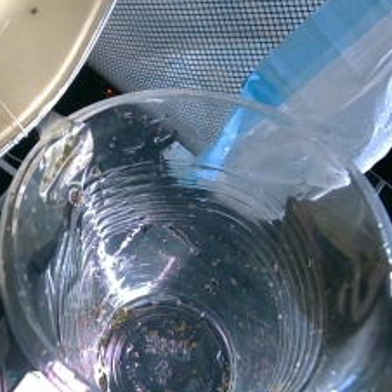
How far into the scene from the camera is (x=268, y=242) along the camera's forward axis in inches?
5.50

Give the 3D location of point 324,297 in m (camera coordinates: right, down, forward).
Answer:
(0.035, 0.028, 0.108)

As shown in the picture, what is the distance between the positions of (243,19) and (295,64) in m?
0.049

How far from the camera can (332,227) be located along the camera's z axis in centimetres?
10.7

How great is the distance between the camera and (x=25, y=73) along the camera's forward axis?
12.0cm

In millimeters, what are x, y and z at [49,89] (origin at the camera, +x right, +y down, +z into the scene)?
(-50, -36, 123)

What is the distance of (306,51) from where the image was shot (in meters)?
0.223

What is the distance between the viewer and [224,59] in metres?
0.259

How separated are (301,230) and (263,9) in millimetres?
172

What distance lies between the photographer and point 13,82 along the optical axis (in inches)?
4.67

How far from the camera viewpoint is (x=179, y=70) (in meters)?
0.276

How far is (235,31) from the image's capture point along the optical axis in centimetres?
24.9

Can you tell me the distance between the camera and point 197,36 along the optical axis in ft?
0.845

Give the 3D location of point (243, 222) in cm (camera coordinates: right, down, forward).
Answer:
(1.7, 1.0, 14.5)
